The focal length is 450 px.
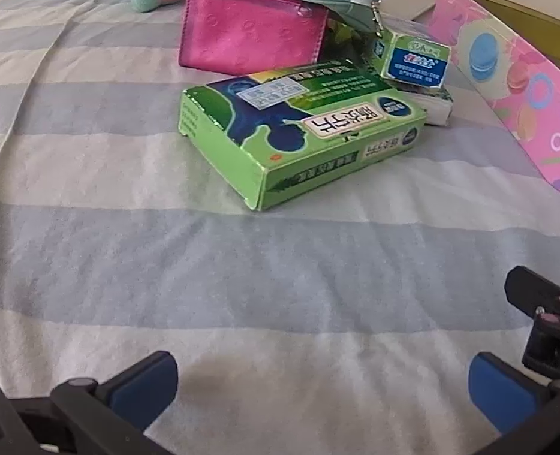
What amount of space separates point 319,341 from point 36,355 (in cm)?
11.0

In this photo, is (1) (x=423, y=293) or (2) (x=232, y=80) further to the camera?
(2) (x=232, y=80)

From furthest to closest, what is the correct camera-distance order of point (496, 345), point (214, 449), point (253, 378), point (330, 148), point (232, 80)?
point (232, 80), point (330, 148), point (496, 345), point (253, 378), point (214, 449)

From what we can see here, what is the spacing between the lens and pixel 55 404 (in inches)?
3.18

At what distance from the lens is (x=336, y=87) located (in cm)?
25.2

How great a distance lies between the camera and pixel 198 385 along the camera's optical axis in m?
0.15

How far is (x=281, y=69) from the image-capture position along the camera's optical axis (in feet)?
0.85

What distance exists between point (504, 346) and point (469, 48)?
306 millimetres

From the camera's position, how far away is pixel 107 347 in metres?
0.15

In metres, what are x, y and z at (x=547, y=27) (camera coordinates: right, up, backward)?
(0.336, 0.266, -0.461)

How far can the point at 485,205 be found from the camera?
0.791ft

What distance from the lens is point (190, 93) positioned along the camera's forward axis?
0.745ft

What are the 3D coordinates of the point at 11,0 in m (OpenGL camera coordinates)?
(-0.310, 0.259, -0.392)

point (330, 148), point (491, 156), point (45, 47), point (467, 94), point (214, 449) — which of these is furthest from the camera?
point (467, 94)

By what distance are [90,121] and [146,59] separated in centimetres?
8.7

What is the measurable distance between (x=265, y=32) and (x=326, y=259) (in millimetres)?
164

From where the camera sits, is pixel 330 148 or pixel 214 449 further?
pixel 330 148

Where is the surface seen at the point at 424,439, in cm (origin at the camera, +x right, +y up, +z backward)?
(5.2, -7.8, -14.5)

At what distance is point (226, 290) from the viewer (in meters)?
0.18

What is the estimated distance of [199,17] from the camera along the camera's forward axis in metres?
0.28

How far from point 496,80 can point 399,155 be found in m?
0.15

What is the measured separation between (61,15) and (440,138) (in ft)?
1.17
